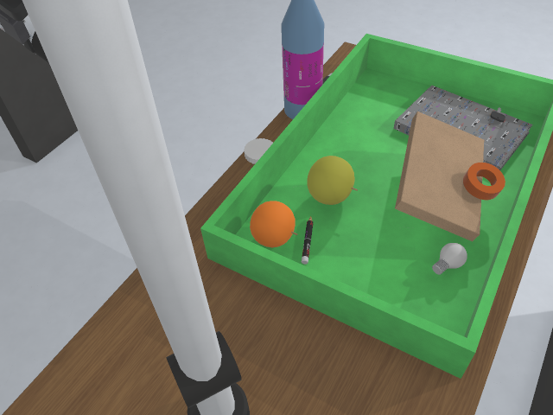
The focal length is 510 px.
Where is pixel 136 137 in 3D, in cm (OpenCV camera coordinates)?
(-7.3, -3.6, 26.7)

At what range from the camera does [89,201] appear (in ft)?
5.889

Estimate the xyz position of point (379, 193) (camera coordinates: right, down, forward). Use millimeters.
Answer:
(177, -24, 876)

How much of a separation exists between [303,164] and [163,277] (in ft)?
1.955

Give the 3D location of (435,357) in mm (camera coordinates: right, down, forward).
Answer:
(204, 193, 657)

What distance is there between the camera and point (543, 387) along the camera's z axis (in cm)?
121.8

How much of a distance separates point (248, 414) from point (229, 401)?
57mm

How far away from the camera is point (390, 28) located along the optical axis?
97.33 inches

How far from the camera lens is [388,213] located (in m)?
0.845

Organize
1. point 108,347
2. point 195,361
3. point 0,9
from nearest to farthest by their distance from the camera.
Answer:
point 195,361 < point 0,9 < point 108,347

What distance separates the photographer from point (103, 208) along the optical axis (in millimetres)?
1771

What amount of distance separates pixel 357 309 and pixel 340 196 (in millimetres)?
209

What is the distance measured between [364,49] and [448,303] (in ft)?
1.884

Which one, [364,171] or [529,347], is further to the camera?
[529,347]

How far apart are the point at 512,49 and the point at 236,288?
6.828 feet

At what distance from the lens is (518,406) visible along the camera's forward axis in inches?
50.07

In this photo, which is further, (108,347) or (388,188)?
(388,188)

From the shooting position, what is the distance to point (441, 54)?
1.018 metres

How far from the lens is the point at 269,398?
654mm

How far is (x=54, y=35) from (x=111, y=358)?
572mm

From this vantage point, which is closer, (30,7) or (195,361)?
(30,7)

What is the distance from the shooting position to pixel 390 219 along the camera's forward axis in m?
0.837

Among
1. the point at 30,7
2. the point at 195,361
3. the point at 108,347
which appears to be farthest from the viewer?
the point at 108,347
